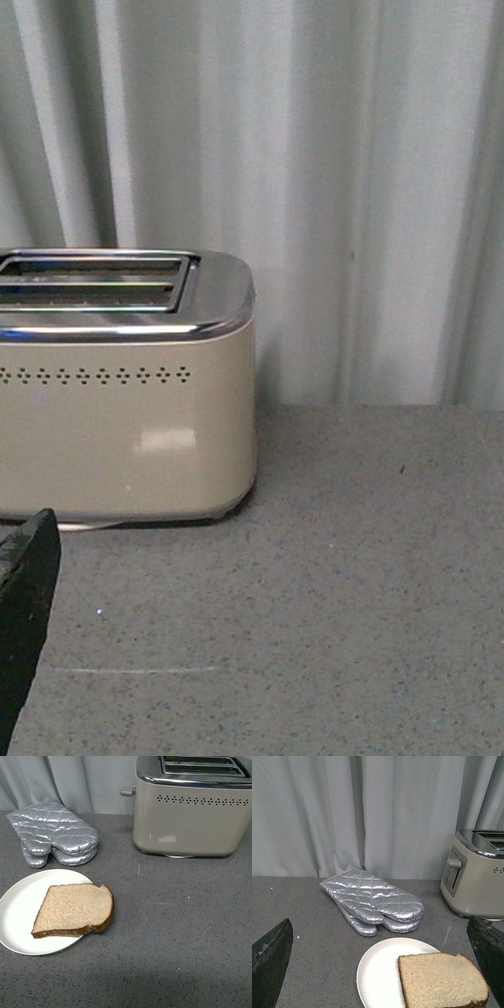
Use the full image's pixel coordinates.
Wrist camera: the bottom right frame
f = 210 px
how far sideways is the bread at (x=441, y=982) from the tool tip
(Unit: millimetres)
Roughly 133 millimetres to the right.
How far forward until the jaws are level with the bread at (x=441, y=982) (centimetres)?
Approx. 14 centimetres.
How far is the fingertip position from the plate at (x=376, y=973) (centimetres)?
About 33 centimetres straight-line.
